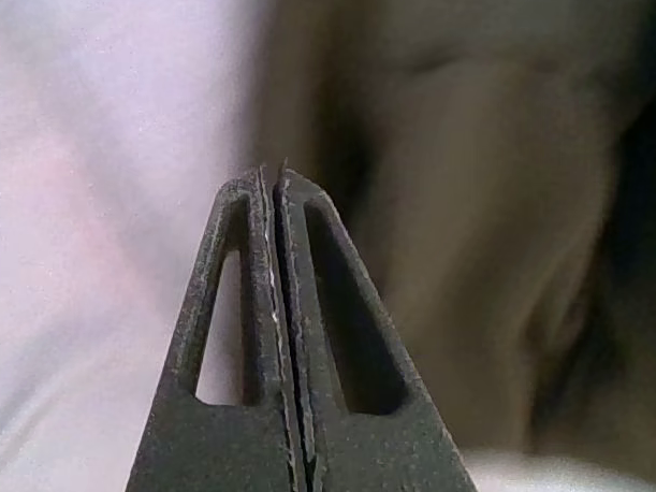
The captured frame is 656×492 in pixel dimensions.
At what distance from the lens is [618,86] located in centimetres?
37.9

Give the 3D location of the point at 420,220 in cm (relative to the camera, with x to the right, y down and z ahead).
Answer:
(4.1, -1.2, 34.2)

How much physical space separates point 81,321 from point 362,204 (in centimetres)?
14.0

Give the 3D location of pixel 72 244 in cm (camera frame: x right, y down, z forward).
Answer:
(-11.2, 0.0, 29.2)

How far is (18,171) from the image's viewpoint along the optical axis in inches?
10.81

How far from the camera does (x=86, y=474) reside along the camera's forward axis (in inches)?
12.94

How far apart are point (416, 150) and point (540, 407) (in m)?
0.162

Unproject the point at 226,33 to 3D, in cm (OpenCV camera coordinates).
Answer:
(-4.7, -9.6, 31.1)

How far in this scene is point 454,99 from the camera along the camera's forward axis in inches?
13.53

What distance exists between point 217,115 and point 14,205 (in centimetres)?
9.8

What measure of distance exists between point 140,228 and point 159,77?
6.7cm

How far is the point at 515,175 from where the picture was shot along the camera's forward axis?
1.185ft

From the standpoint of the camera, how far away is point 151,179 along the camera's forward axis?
0.303m

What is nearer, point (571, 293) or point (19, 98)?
point (19, 98)

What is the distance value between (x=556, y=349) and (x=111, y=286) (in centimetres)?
23.3

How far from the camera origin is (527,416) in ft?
1.306

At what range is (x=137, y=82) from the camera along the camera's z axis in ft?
0.961

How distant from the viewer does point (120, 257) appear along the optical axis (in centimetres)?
30.3

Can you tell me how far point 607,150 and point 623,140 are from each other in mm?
12
